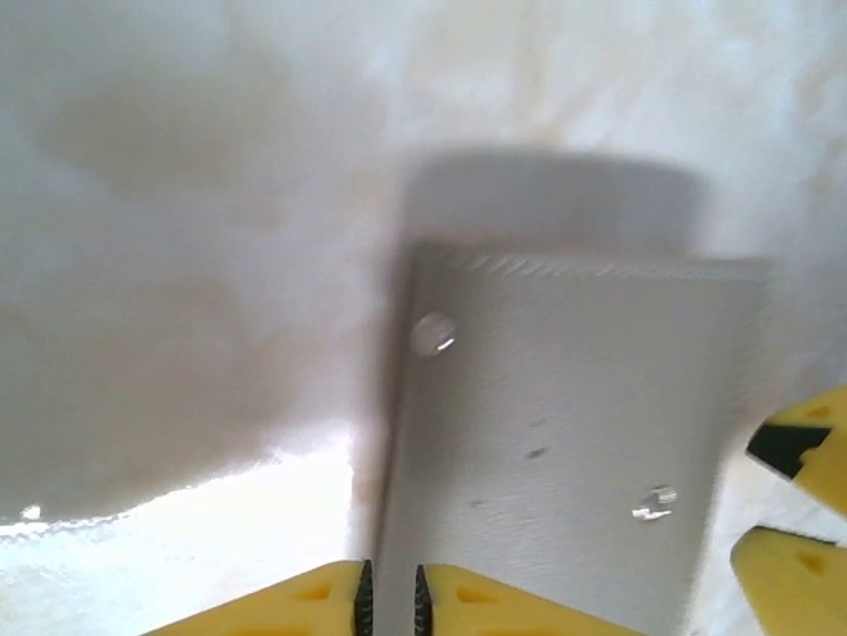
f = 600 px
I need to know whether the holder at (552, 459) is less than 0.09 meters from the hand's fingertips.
yes
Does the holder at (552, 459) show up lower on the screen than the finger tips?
no
